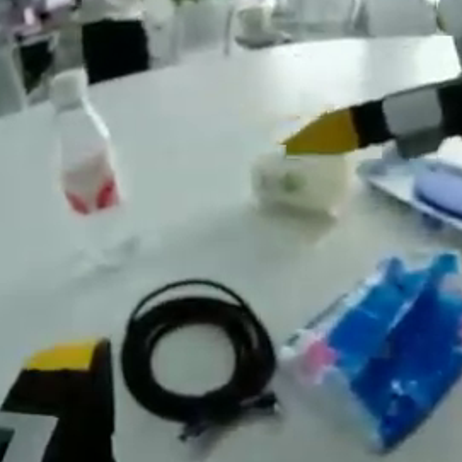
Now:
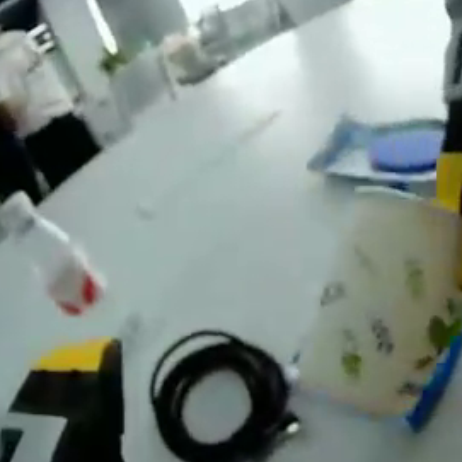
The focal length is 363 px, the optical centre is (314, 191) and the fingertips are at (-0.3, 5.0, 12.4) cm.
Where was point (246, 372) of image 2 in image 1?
[239, 339]
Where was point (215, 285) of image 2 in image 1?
[230, 242]
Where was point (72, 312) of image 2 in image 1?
[78, 209]
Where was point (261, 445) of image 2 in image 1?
[232, 414]
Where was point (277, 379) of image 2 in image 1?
[267, 355]
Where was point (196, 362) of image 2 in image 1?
[190, 309]
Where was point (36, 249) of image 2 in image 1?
[69, 131]
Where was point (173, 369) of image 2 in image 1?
[162, 306]
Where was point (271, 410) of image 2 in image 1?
[254, 384]
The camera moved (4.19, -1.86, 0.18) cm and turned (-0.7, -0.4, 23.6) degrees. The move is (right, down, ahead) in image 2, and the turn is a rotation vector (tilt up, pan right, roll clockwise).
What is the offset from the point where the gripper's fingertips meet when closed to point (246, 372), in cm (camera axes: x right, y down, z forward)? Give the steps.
In image 1: (239, 339)
Lens distortion: too large to triangulate
Estimated depth ≈ 22.6 cm
Right of the camera ≈ -4.7 cm
Down from the camera ≈ 12.5 cm
From the fingertips = (right, down, depth) − fingertips = (-4.7, 12.5, 22.6) − (-0.3, 5.0, 12.4) = (-4.4, 7.5, 10.2) cm
Would the fingertips close on that exact spot? no
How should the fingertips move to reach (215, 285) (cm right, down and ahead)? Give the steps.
In image 1: (230, 242)
Lens distortion: too large to triangulate
Estimated depth ≈ 32.9 cm
Right of the camera ≈ -9.5 cm
Down from the camera ≈ 8.9 cm
From the fingertips = (right, down, depth) − fingertips = (-9.5, 8.9, 32.9) − (-0.3, 5.0, 12.4) = (-9.2, 3.9, 20.5) cm
Would the fingertips close on that exact spot? no
